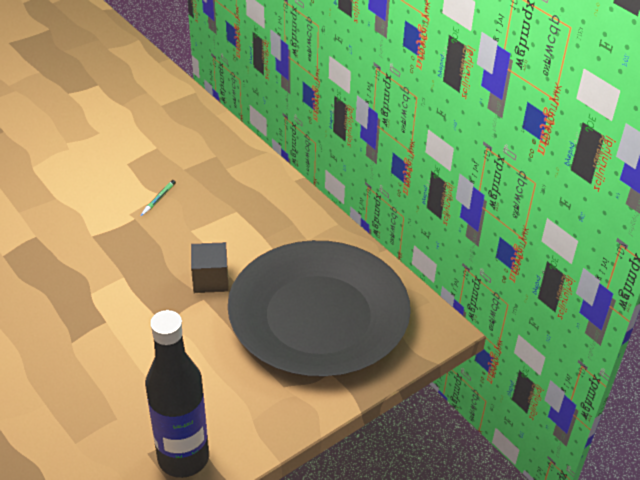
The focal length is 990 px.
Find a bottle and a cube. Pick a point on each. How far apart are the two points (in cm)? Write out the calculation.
Bottle: at (176, 401), depth ≈ 102.2 cm
Cube: at (209, 267), depth ≈ 129.2 cm
Offset in the image plane ≈ 13.1 cm
Depth offset = 129.2 − 102.2 = 27.0 cm
Straight-line distance = √(offset in the image plane² + depth offset²) = √(13.1² + 27.0²) = 30.0 cm
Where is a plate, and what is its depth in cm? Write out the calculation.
Position in the image: (318, 308)
Opposite edges: (227, 308), (409, 308)
Apparent size = 409 − 227 = 182 px
Actual size ≈ 23.5 cm
Distance from the camera = focal length × actual size / apparent size = 990 × 23.5 / 182 = 127.8 cm
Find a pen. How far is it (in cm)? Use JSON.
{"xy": [159, 196], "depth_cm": 144.9}
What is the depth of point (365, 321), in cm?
128.8
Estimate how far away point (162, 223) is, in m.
1.419
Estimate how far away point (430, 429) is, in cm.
208.1
